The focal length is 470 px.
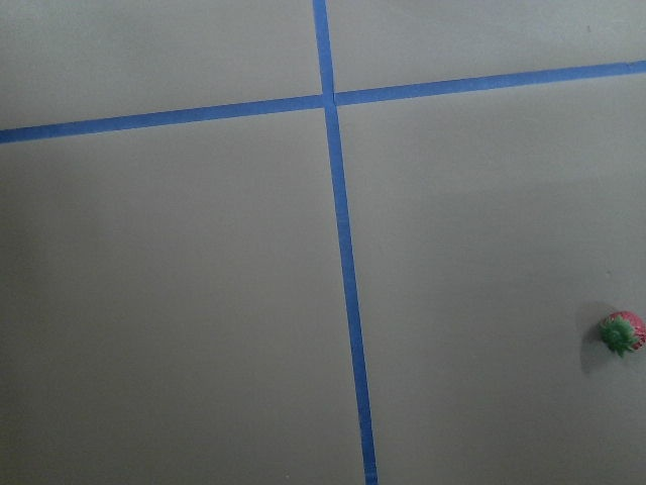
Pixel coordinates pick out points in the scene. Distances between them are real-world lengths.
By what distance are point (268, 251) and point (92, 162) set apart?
0.498ft

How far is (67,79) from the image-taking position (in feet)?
1.173

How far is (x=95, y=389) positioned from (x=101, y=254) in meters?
0.108

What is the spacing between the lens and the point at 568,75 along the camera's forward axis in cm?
36.4

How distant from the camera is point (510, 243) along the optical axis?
1.216 feet

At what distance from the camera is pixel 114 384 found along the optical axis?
1.219ft

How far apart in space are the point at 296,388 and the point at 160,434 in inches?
4.50

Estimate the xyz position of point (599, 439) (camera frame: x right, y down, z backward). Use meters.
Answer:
(0.225, 0.158, -0.382)

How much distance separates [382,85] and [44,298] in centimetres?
31.0

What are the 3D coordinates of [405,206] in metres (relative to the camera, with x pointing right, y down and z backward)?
(0.064, -0.030, -0.368)

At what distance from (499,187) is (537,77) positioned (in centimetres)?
9.0

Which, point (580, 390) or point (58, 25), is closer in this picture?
point (58, 25)

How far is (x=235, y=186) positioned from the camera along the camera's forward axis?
0.364 m

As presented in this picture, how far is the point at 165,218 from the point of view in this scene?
1.197 ft

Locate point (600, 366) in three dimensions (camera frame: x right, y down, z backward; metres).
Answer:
(0.223, 0.098, -0.378)

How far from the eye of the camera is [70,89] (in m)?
0.358

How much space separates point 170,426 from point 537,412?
0.970ft

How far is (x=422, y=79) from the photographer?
1.188ft

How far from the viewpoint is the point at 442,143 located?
365 millimetres
